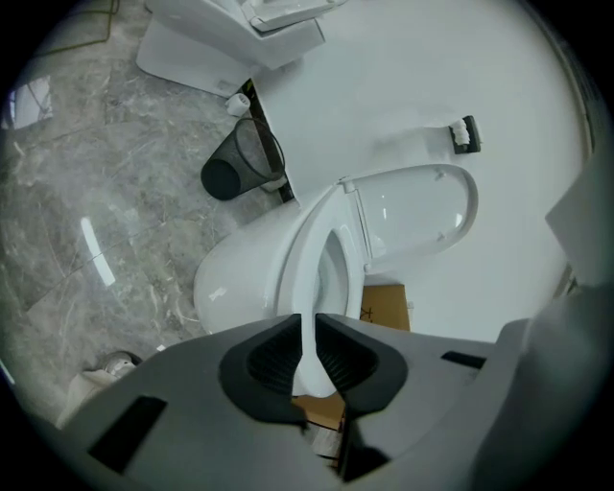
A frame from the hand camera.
- How far away from the viewer does the lid seen at (422, 207) sit?
A. 11.2 cm B. 22.6 cm C. 45.5 cm
- C. 45.5 cm
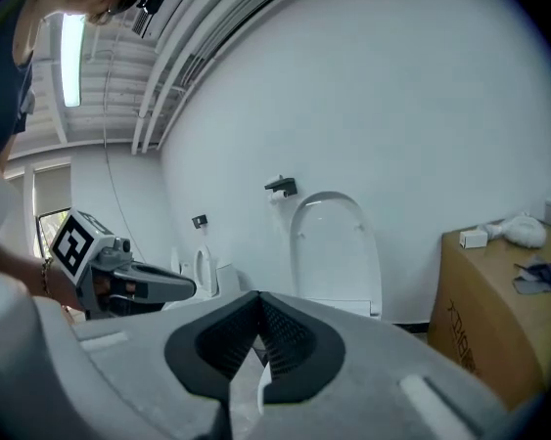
- How far away from the viewer does pixel (361, 143) sit?
A. 141.5 cm B. 307.9 cm C. 670.4 cm D. 65.0 cm
- D. 65.0 cm
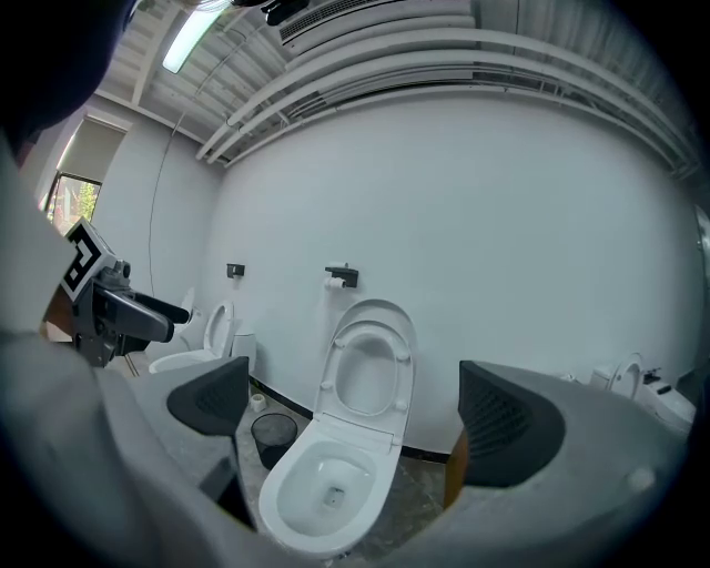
- How far away from the viewer does pixel (347, 202) sit?
A. 68.4 cm B. 150.6 cm C. 101.5 cm
- C. 101.5 cm
